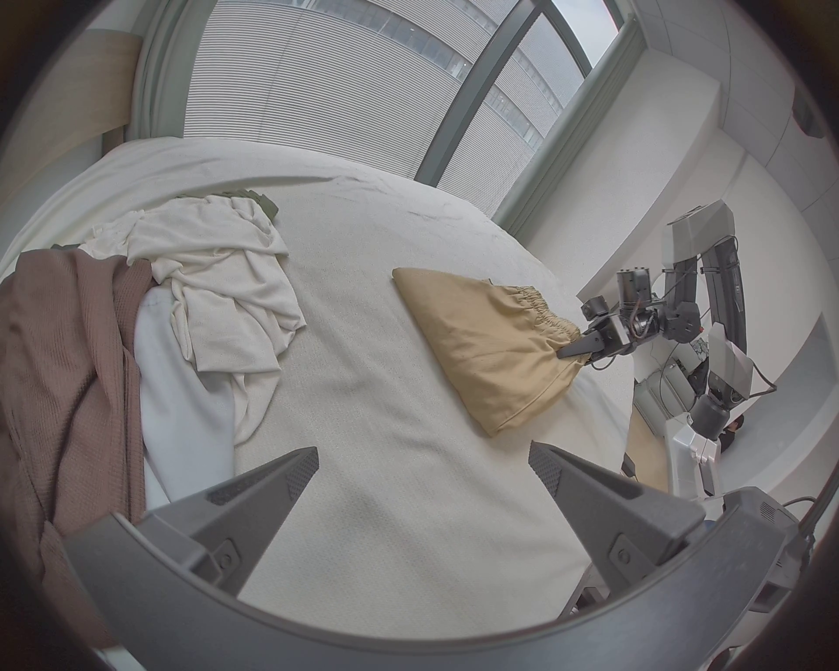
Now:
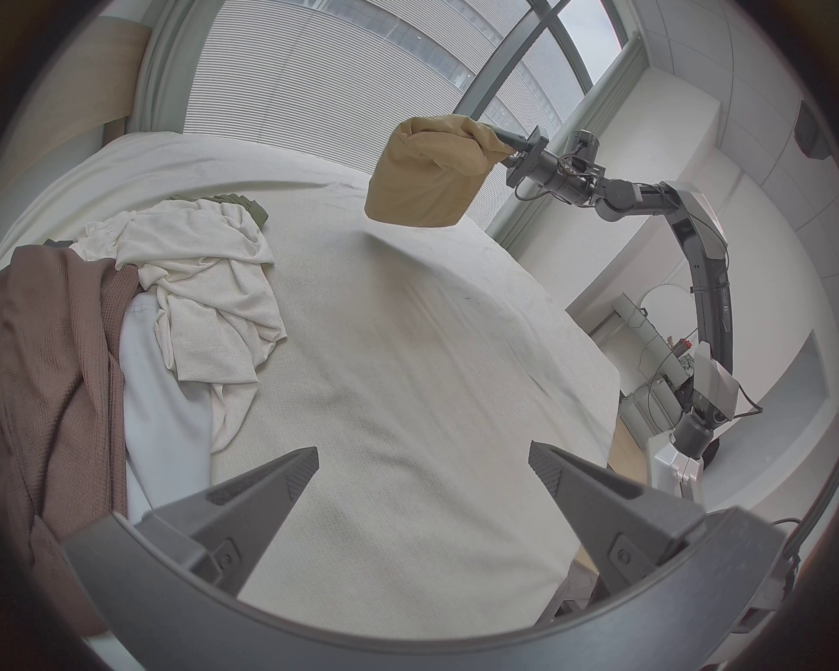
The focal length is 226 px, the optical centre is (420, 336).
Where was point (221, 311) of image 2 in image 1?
[239, 300]
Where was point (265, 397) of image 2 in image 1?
[288, 385]
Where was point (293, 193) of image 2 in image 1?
[301, 188]
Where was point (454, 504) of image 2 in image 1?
[482, 488]
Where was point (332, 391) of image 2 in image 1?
[355, 377]
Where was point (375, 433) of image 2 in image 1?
[401, 418]
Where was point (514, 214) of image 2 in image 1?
[521, 199]
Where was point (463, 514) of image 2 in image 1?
[492, 497]
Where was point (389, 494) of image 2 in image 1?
[418, 479]
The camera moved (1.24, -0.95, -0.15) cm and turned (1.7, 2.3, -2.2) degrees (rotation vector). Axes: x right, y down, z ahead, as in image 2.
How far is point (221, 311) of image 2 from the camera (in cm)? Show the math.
In image 1: (239, 300)
Lens distortion: too large to triangulate
Estimated depth: about 15.0 cm
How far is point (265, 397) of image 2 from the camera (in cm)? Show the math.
In image 1: (288, 385)
Lens distortion: too large to triangulate
Estimated depth: about 15.9 cm
